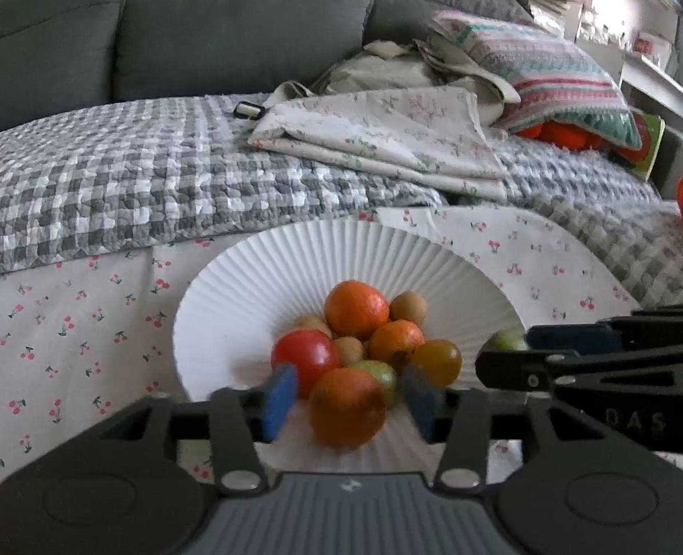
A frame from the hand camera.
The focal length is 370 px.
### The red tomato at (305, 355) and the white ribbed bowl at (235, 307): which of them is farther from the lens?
The more distant is the white ribbed bowl.

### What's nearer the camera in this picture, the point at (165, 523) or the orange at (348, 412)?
Looks like the point at (165, 523).

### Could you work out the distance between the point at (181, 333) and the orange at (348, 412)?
I get 10.5 cm.

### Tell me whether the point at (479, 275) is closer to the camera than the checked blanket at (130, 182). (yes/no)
Yes.

